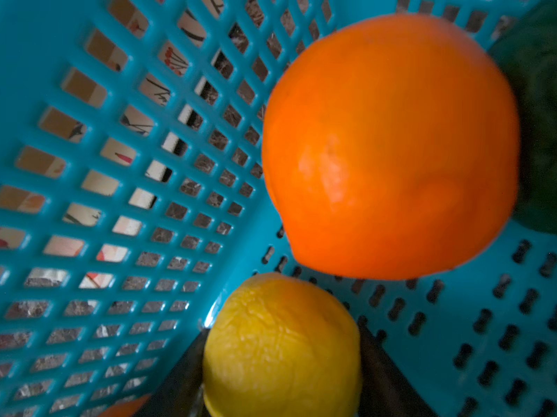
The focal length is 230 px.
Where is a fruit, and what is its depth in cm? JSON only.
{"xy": [281, 352], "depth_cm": 6.6}
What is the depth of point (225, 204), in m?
0.111
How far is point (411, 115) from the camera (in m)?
0.049
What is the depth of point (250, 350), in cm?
6.8
